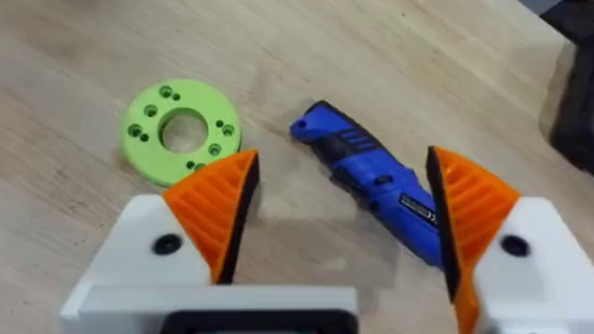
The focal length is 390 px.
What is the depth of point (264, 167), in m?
0.345
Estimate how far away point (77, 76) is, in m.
0.315
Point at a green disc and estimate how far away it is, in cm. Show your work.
Pixel: (176, 97)
Edge pixels: (126, 153), (228, 101)
Span in the image = sqrt((228 - 126)^2 + (153 - 101)^2) = 114 px
Physical span: about 8.6 cm
Depth = focal length * physical span / span in the image = 390 * 8.6 / 114 = 29.4 cm
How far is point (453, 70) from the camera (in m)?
0.433
